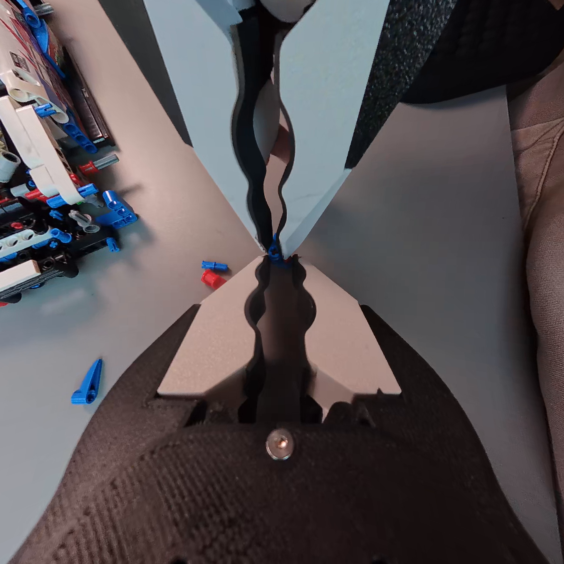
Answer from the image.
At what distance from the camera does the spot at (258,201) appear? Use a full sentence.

Seen from the camera, the spot at (258,201) lies at a depth of 11 centimetres.

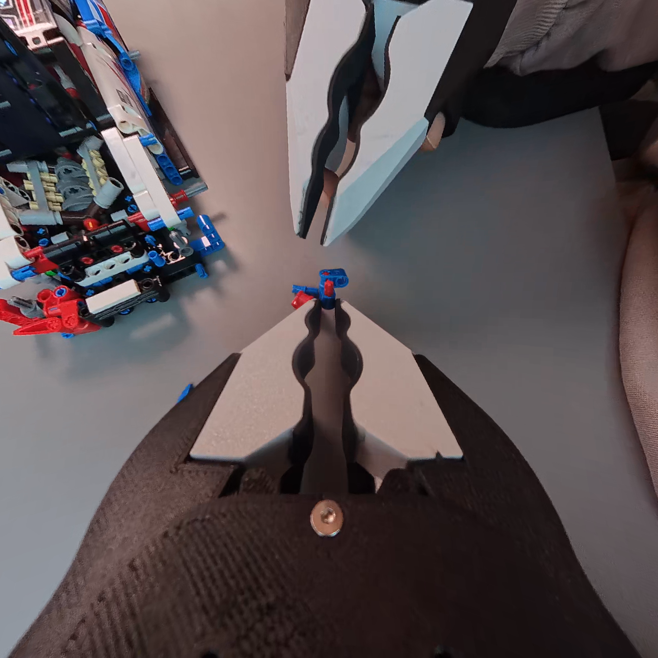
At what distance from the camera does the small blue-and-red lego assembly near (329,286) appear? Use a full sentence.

Seen from the camera, the small blue-and-red lego assembly near (329,286) lies at a depth of 14 centimetres.

